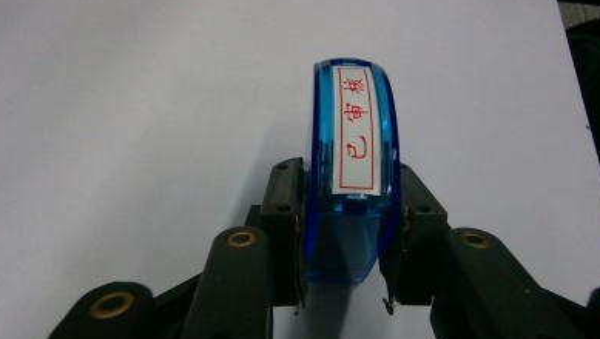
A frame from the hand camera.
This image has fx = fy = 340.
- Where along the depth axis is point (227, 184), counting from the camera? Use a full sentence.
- Looking through the camera, point (227, 184) is about 132 millimetres away.
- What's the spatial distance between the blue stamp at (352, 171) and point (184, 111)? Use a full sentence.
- Taking depth into account, the blue stamp at (352, 171) and point (184, 111) are 108 millimetres apart.
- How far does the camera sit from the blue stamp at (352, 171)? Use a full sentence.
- The distance from the camera to the blue stamp at (352, 171) comes out to 63 millimetres.
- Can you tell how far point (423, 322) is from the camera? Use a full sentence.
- The range from the camera to point (423, 322) is 111 millimetres.
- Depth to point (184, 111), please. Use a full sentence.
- The camera is separated from point (184, 111) by 149 millimetres.
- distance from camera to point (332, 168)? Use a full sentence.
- Along the camera's viewing axis, point (332, 168) is 64 millimetres out.
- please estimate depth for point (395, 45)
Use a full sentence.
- Point (395, 45) lies at roughly 187 millimetres from the camera.
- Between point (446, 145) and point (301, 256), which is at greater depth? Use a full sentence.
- In this photo, of point (446, 145) and point (301, 256), the more distant one is point (446, 145).
